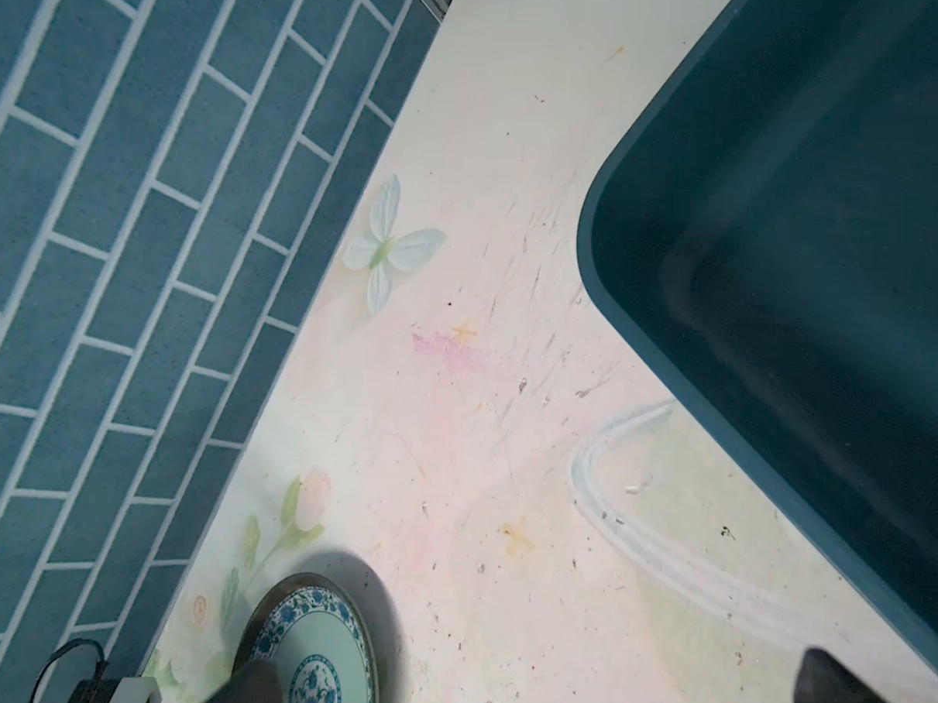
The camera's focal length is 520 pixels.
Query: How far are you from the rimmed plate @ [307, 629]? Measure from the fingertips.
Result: About 336 mm from the rimmed plate @ [307, 629].
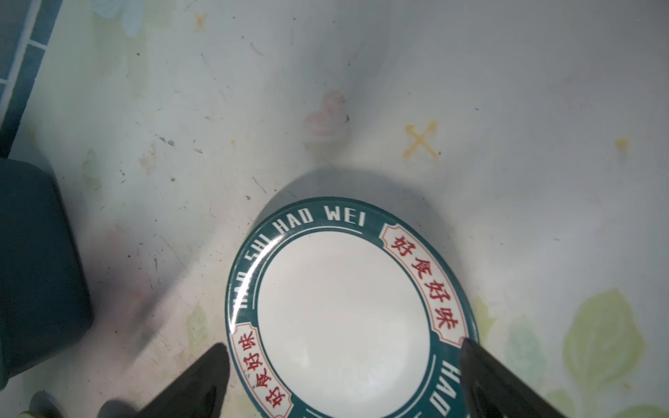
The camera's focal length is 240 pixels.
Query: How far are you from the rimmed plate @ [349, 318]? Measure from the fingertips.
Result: About 81 mm from the rimmed plate @ [349, 318].
